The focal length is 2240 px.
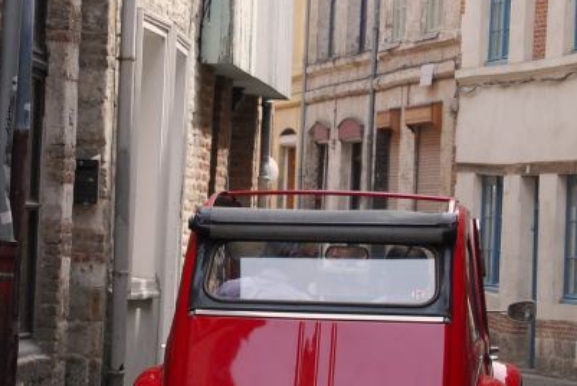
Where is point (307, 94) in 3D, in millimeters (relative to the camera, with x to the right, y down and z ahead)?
(368, -1940, 44177)

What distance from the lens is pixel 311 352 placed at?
35.8 feet

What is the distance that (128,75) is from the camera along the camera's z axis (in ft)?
51.7

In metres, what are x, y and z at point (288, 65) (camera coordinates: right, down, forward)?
(0.00, -1.42, 24.93)

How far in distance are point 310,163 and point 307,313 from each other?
1286 inches

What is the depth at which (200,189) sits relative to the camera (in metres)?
21.2

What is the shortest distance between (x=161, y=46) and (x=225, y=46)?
241 centimetres

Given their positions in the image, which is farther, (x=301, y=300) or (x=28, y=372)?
(x=28, y=372)

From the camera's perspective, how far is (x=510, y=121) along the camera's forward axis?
34.3 metres

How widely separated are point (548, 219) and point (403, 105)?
6397mm

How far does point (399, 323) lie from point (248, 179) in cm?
1353

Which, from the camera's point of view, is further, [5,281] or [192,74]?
[192,74]

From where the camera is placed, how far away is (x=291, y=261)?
450 inches

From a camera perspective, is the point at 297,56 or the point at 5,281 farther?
the point at 297,56

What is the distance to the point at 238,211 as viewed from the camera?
1168 cm

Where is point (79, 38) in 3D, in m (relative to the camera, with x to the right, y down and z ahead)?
(-1.38, -1.02, 14.75)

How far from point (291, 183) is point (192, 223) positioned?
33.4 m

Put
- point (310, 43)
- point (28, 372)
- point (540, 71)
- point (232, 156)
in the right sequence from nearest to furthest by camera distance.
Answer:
point (28, 372) → point (232, 156) → point (540, 71) → point (310, 43)

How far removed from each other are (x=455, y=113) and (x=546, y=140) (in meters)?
3.42

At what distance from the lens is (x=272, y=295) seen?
11294 millimetres

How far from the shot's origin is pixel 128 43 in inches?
616

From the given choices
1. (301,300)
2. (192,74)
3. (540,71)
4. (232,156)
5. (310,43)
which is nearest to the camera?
(301,300)

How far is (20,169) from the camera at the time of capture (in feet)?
40.3
